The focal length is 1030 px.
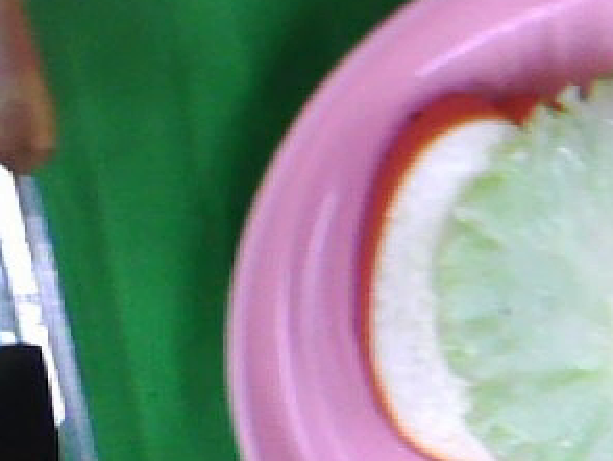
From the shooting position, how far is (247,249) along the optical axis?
24.0cm

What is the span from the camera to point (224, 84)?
26.1cm

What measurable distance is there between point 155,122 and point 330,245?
0.054m

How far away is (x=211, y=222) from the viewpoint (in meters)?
0.269

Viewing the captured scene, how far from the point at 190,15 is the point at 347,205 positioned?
0.203 feet

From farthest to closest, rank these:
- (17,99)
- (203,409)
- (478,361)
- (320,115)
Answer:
(203,409) > (478,361) > (320,115) > (17,99)

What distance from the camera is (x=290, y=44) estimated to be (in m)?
0.261

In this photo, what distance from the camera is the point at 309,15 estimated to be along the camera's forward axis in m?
0.259

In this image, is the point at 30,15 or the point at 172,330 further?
the point at 172,330

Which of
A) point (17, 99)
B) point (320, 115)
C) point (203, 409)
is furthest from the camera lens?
point (203, 409)

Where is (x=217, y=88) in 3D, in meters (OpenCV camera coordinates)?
(-0.023, -0.036, 0.261)

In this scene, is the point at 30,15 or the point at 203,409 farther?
the point at 203,409

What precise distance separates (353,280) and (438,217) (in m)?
0.030

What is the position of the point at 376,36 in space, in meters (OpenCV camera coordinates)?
(0.016, -0.044, 0.230)

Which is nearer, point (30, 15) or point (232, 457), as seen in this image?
point (30, 15)

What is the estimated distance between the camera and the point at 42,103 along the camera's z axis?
170mm

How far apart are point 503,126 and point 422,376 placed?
6.6cm

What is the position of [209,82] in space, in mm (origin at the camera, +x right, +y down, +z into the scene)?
(-25, -38, 260)

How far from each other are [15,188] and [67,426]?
0.209ft

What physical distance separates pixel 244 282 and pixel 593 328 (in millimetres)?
88

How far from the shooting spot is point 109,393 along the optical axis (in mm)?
276

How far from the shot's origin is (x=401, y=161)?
25.4 cm

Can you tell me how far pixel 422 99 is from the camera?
0.848 feet
